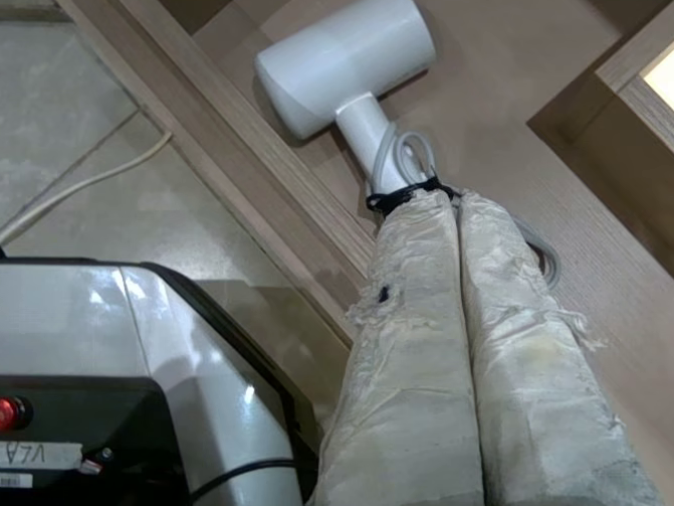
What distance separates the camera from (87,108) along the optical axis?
86.0cm

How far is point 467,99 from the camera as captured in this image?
51.1 cm

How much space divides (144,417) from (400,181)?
11.05 inches

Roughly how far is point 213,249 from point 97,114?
0.235 m

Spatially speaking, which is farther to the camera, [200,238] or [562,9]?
[200,238]

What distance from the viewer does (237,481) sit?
1.688 ft

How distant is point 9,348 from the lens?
0.532m

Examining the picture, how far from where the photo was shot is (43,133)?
86.1 cm

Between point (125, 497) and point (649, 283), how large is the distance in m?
0.471

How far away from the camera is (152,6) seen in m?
0.417

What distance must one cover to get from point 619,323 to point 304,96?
0.954 ft

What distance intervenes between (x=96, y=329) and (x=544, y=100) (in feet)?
1.306

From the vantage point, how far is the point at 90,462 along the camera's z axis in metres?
0.554

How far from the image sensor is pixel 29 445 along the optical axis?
1.810 ft

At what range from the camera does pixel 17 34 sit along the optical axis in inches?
34.80

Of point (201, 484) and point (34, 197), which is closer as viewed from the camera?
point (201, 484)

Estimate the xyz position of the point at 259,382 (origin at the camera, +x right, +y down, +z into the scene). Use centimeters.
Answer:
(-6.2, 10.7, 54.1)

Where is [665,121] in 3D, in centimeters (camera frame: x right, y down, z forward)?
(19.4, -7.8, 36.4)

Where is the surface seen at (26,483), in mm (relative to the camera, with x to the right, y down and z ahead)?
(-258, 193, 566)

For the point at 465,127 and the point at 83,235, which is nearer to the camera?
the point at 465,127

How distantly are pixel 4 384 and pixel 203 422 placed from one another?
15.9 cm
